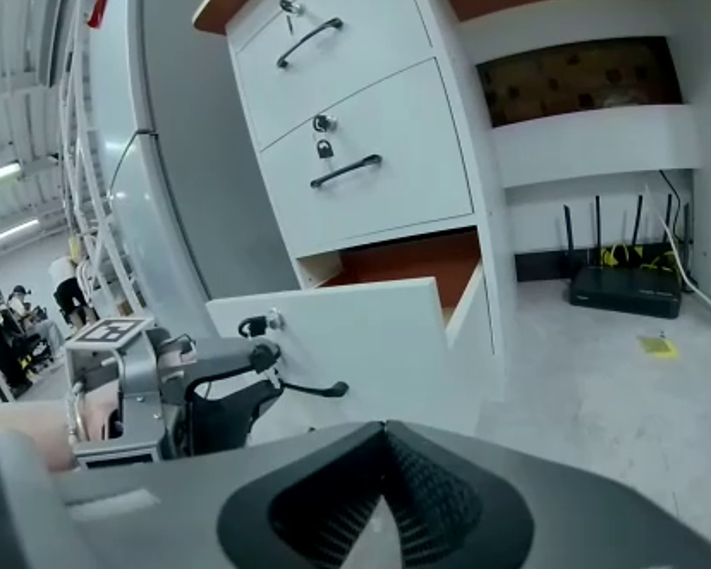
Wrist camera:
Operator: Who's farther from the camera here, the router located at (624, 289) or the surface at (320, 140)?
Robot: router located at (624, 289)
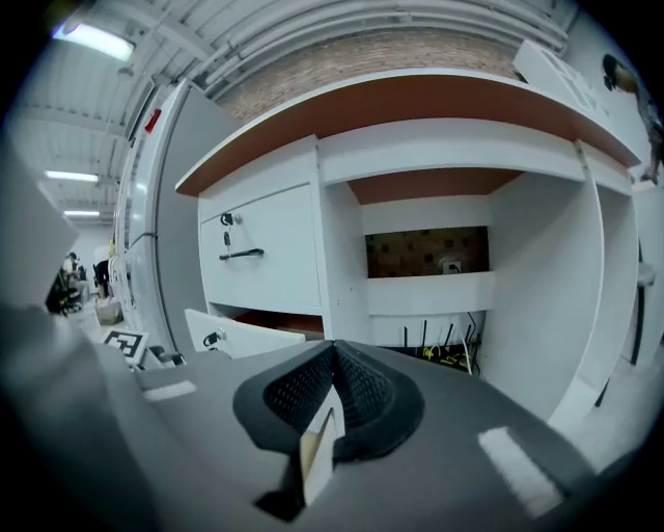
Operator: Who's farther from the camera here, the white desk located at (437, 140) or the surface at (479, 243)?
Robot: surface at (479, 243)
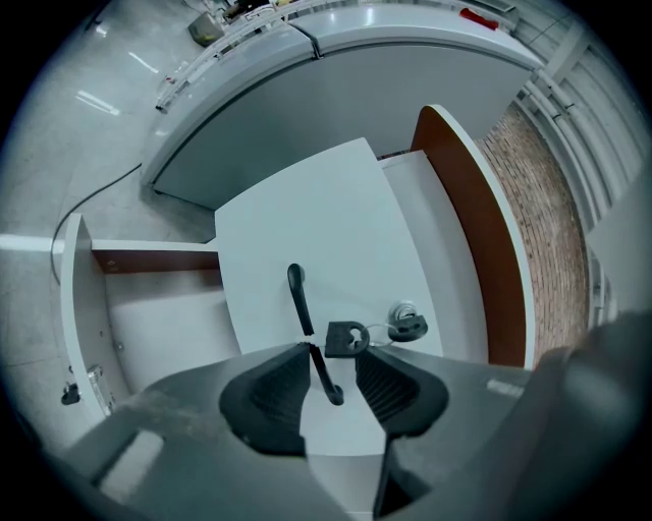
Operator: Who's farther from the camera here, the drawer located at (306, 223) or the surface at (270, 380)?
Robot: drawer located at (306, 223)
